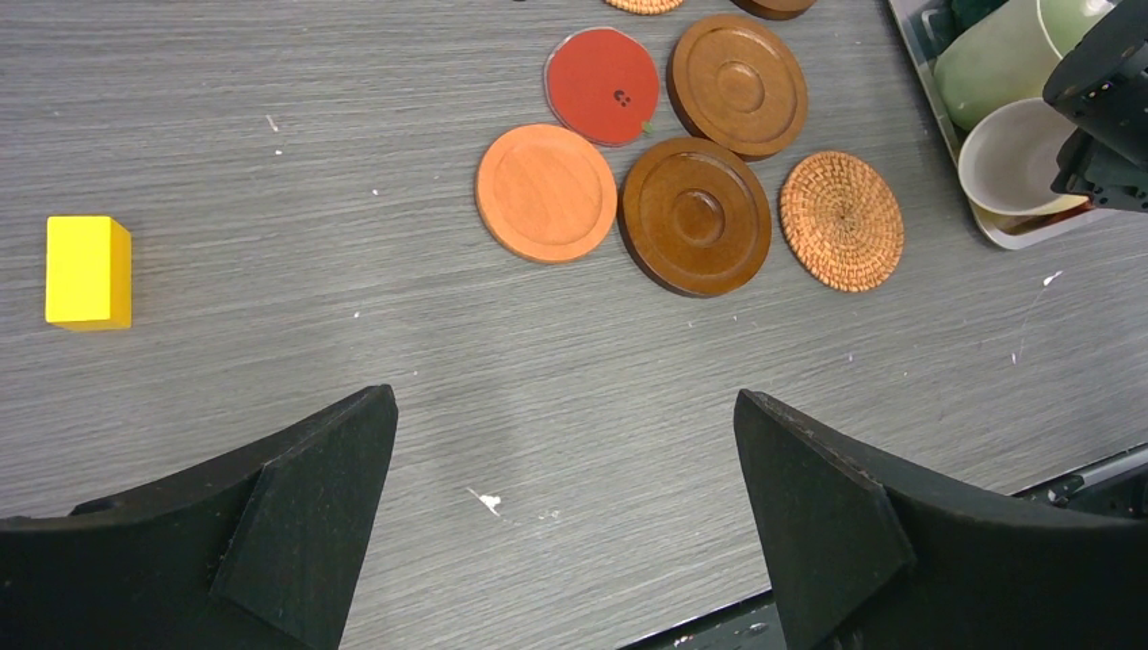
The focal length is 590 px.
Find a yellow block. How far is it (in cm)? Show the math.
Location: (90, 240)
Endpoints: (87, 215), (87, 329)
Size in the image = 329 - 215 = 114 px
True size ≈ 5.3 cm
Depth = focal length · true size / size in the image = 590 · 5.3 / 114 = 27.4 cm
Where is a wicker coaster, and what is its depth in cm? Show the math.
Location: (842, 226)
Endpoints: (792, 171), (893, 271)
Size in the image = √((893 - 792)² + (271 - 171)²) = 142 px
True size ≈ 10.8 cm
Depth = focal length · true size / size in the image = 590 · 10.8 / 142 = 44.9 cm
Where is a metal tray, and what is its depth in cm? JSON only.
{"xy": [922, 39], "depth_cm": 49.0}
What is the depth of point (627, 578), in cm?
34.2
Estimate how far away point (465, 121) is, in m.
0.36
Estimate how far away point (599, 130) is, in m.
0.39
